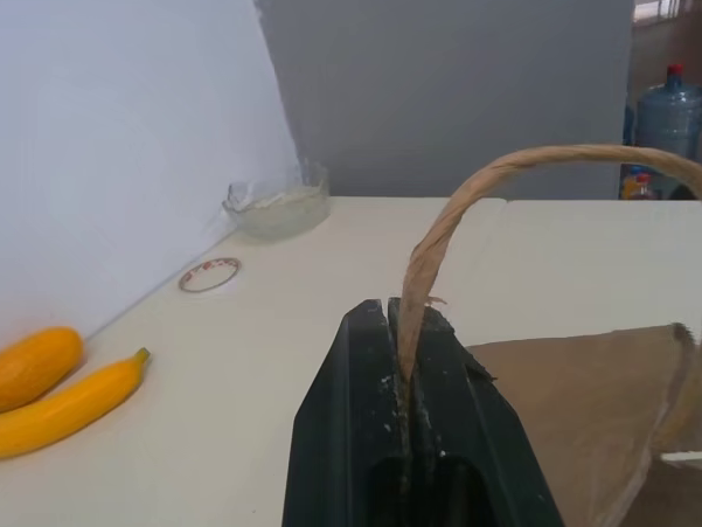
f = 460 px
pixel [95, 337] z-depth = 56.4cm
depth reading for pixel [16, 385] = 44.6cm
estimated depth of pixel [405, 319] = 7.4cm
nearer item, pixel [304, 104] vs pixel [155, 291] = pixel [155, 291]
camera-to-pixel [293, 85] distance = 80.5cm
